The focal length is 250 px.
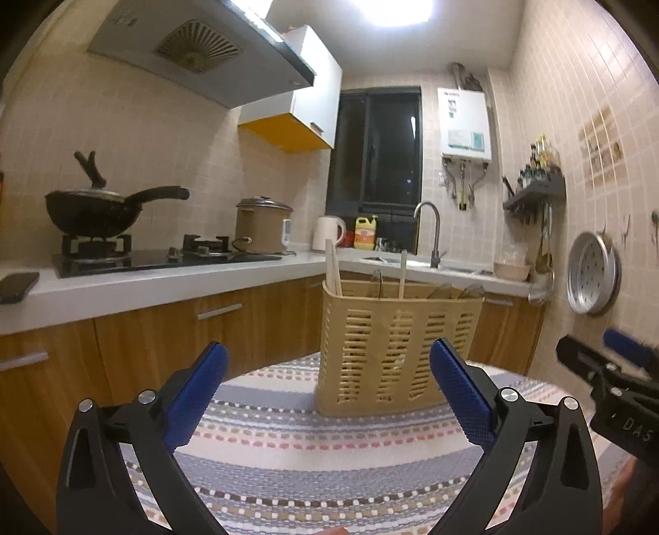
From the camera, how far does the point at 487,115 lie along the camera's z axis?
3.918 feet

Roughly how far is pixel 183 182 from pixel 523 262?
1.693 metres

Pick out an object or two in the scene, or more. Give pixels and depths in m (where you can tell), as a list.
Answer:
- rice cooker (262, 226): 1.071 m
- wok (95, 210)
- beige slotted utensil basket (396, 350): 0.252 m
- kitchen counter (165, 284): 0.392 m
- sink tap (435, 257): 1.405 m
- kettle (328, 233)

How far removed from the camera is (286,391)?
0.988 ft

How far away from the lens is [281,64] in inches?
28.36

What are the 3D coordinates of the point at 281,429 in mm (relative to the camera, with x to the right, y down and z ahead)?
(-51, 166, 232)

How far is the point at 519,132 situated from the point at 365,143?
1151 mm

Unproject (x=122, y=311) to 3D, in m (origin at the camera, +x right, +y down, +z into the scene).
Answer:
(-0.339, 0.061, 0.309)

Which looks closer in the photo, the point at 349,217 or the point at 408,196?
the point at 408,196

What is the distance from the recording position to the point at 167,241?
3.032ft

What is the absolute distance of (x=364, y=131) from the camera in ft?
5.679

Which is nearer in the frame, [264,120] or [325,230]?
[264,120]

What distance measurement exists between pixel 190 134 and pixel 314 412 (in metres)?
1.198

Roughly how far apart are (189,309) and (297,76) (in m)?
0.967

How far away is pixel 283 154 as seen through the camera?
158.4 cm

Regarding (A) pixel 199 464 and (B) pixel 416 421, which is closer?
(A) pixel 199 464

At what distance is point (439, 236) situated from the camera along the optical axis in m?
1.548

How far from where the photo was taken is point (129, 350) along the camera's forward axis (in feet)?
1.083
